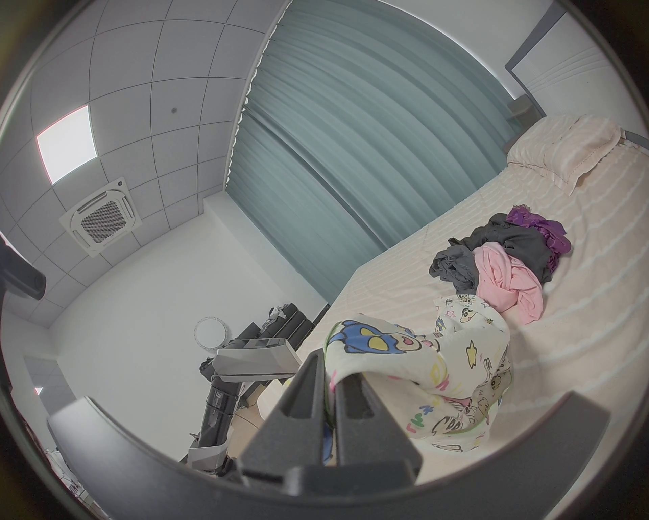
<question>In this photo, does pixel (203, 279) lie less than 1.6 meters from the point the shot was taken from? Yes or no?</question>
<answer>No</answer>
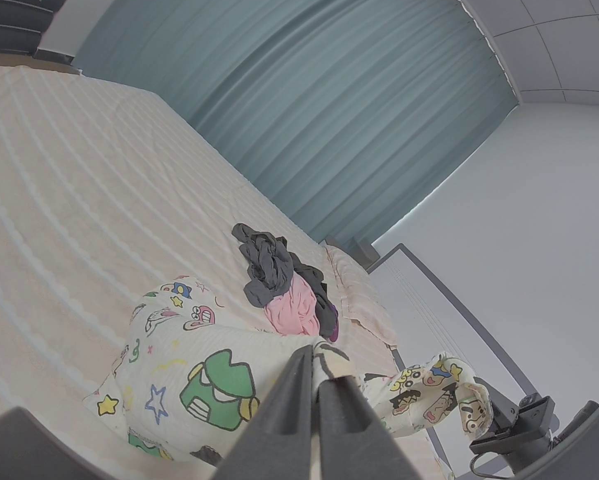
<question>In this photo, does pixel (229, 299) lie less than 0.2 meters from the point the shot was taken from? Yes or no?</question>
<answer>No</answer>
